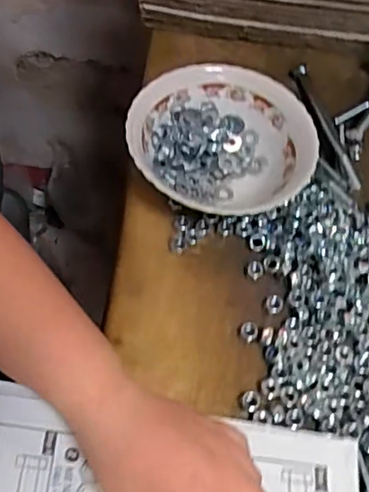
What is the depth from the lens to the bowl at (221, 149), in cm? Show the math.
Edge pixels: (125, 139), (318, 139)
True size across the view ≈ 15.8 cm
Size in the image = 318 - 125 = 193 px
Focal length ≈ 570 px
Distance from the camera = focal length · true size / size in the image = 570 · 15.8 / 193 = 46.7 cm
